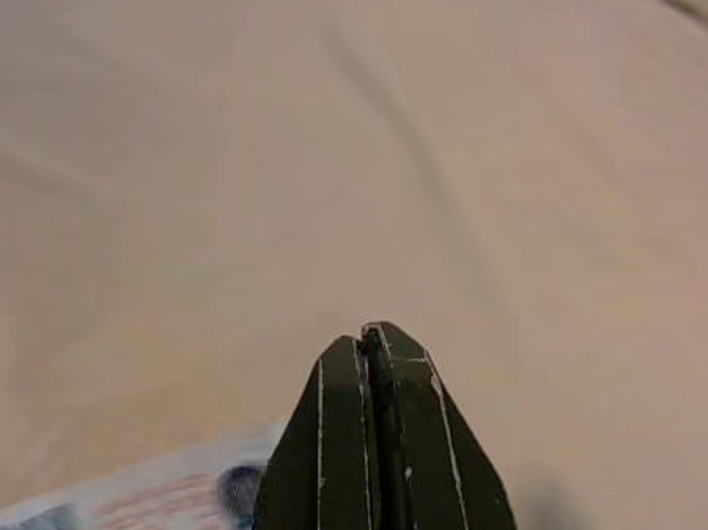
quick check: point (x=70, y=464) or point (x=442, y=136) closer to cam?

point (x=70, y=464)

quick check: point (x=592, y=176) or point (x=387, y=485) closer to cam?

point (x=387, y=485)

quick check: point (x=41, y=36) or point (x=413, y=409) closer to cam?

point (x=413, y=409)

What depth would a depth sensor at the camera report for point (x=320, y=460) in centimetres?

7

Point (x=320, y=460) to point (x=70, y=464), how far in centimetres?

38

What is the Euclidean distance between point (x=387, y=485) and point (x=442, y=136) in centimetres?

51

